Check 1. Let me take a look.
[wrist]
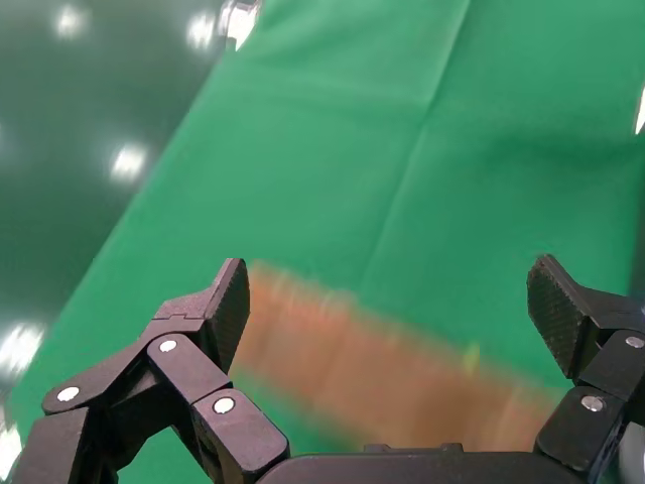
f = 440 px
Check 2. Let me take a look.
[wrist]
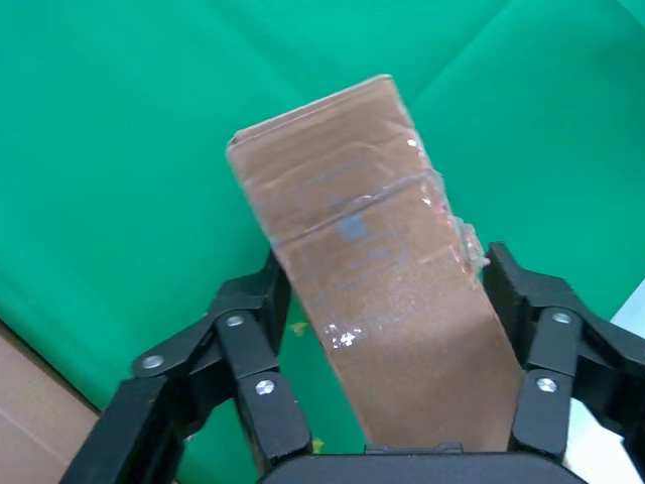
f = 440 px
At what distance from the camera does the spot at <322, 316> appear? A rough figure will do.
133 mm
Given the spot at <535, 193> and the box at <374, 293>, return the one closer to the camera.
the box at <374, 293>
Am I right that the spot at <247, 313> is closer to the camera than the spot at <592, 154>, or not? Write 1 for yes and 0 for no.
1
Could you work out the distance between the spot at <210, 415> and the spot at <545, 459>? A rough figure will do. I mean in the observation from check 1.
59 mm
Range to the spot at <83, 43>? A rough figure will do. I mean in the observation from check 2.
204 mm
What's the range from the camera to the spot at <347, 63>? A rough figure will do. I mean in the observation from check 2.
218 mm
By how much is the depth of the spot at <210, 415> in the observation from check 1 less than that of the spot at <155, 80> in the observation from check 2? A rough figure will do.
123 mm
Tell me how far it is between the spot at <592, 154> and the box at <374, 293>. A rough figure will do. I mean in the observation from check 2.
176 mm
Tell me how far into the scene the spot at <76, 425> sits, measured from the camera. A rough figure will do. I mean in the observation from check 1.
86 mm
